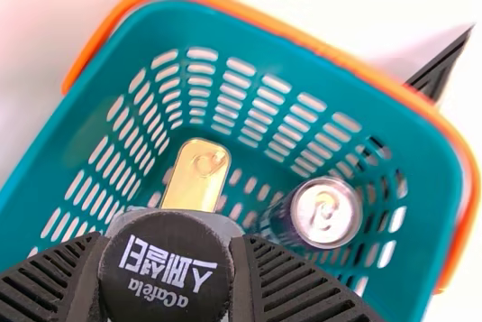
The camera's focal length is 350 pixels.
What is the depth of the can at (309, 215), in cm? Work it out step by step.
True size ≈ 5.0 cm
Edges: (309, 180), (309, 246)
Size in pixels = 246 − 180 = 66 px
Distance = focal length × true size / size in pixels = 350 × 5.0 / 66 = 26.5 cm
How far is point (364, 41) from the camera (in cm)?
39.3
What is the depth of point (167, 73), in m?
0.312
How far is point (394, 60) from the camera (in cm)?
38.9
